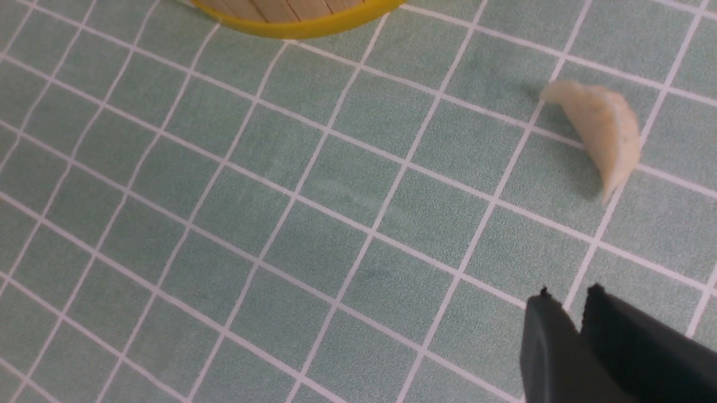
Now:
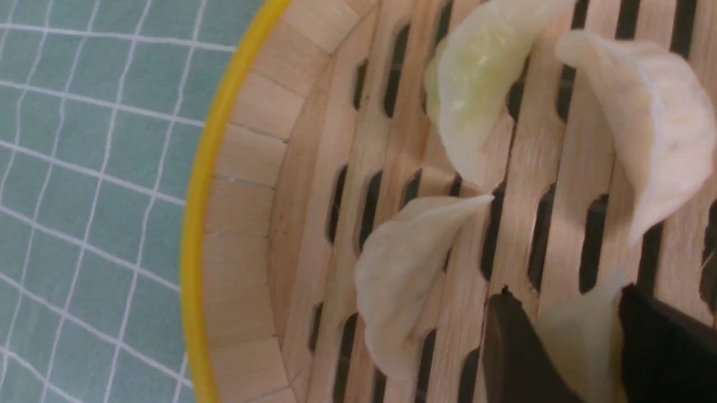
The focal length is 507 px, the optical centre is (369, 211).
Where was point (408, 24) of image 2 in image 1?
out of view
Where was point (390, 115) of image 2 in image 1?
out of view
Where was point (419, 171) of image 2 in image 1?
out of view
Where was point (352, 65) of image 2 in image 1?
out of view
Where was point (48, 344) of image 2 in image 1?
out of view
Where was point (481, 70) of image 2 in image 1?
out of view
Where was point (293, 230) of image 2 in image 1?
out of view
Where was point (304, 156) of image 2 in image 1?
out of view
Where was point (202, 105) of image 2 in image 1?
out of view
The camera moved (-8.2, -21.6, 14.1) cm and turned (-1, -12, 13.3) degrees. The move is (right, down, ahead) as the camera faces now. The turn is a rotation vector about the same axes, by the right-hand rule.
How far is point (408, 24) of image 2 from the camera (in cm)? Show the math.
Match in image 1: out of view, so can't triangulate
Depth ~ 17.9 cm
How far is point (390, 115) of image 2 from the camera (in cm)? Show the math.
Match in image 1: out of view, so can't triangulate
Depth ~ 18.4 cm
